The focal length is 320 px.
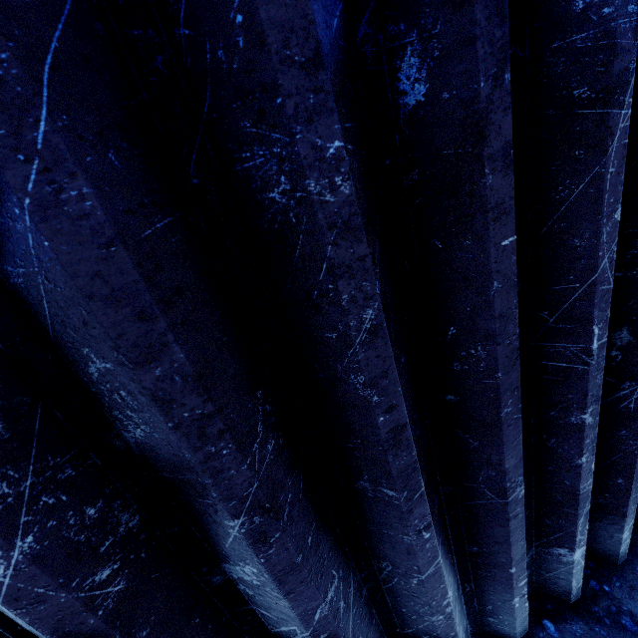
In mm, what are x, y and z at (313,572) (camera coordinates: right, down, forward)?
(-19, 893, 1123)

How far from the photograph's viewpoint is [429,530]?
1.29 metres

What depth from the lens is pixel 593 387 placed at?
1.44 metres

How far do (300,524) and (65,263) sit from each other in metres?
1.01

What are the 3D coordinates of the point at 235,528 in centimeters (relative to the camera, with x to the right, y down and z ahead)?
(-24, 61, 92)

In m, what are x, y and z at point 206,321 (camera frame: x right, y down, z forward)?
(-0.27, 0.01, 0.77)

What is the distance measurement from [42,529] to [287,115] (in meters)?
1.08

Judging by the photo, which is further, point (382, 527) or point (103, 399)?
point (382, 527)

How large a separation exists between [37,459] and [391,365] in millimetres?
915

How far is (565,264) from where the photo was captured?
1211 millimetres

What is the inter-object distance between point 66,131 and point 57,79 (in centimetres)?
8

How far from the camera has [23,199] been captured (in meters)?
0.53

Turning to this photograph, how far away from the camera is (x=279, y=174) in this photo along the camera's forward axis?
2.34 feet

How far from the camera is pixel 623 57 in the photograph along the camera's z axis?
93cm

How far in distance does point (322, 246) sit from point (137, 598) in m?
1.13

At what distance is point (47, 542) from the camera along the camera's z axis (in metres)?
0.75

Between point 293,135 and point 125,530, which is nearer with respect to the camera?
point 293,135

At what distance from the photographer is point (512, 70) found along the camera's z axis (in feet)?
3.17

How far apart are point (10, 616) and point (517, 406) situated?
1719 millimetres

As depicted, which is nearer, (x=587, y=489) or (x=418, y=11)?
(x=418, y=11)

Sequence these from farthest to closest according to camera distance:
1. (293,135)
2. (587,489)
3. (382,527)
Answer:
(587,489), (382,527), (293,135)

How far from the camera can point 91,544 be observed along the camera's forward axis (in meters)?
0.83

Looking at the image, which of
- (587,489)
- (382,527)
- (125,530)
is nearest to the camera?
(125,530)
